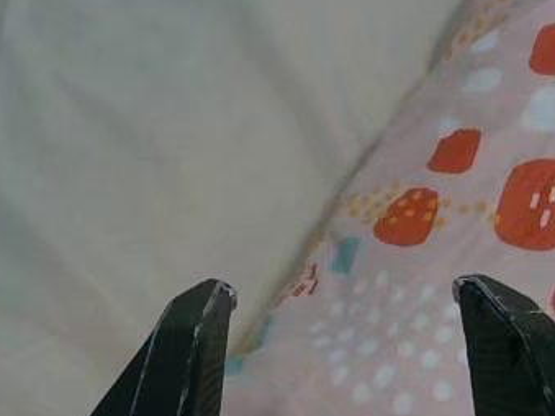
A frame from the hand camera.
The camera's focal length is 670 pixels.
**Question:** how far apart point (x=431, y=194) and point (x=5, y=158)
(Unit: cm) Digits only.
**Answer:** 33.3

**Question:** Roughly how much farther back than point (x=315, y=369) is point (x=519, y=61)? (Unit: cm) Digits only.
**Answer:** 6.8

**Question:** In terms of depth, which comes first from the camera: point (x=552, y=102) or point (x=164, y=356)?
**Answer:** point (x=164, y=356)

